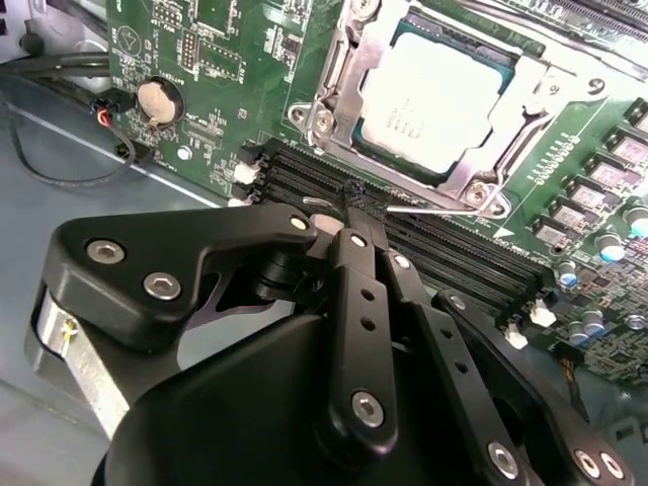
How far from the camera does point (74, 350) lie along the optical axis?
0.07 metres

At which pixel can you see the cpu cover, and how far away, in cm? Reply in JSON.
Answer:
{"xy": [345, 96], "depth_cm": 15.5}

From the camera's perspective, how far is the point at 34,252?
16.5 cm

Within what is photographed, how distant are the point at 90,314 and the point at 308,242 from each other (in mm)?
57

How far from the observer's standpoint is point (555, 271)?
17.7cm

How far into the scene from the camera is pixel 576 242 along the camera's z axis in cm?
16.7

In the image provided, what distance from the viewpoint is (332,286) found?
0.10 m

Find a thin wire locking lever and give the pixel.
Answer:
(436, 210)

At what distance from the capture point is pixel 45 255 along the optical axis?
16.6 centimetres

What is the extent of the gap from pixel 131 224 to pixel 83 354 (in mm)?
26

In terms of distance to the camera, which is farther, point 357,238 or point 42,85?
point 42,85

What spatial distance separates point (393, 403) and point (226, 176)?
0.17 metres

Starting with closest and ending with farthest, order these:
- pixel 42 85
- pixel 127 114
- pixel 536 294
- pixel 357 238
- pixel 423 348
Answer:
pixel 423 348 → pixel 357 238 → pixel 536 294 → pixel 127 114 → pixel 42 85

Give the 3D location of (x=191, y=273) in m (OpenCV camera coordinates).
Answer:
(-0.025, 0.006, 0.077)

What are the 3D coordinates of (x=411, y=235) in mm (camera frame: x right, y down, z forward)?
(42, -3, 190)

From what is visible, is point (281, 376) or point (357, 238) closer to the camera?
point (281, 376)

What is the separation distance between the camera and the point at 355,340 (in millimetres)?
76

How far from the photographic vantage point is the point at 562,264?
17.4cm

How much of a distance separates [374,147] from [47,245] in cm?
14.4
